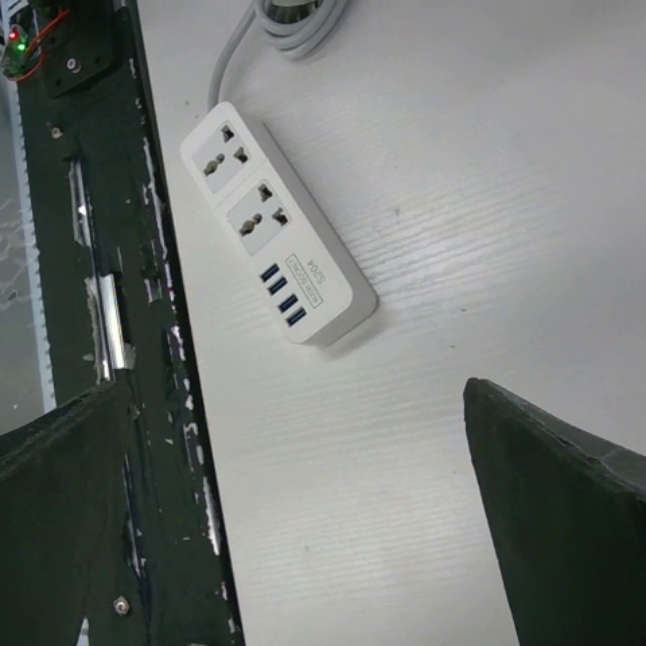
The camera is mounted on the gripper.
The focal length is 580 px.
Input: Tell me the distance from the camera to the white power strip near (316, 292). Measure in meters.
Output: 0.318m
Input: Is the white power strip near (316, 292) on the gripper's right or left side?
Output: right
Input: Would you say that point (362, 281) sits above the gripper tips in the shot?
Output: yes
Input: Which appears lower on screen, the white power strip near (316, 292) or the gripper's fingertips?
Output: the gripper's fingertips
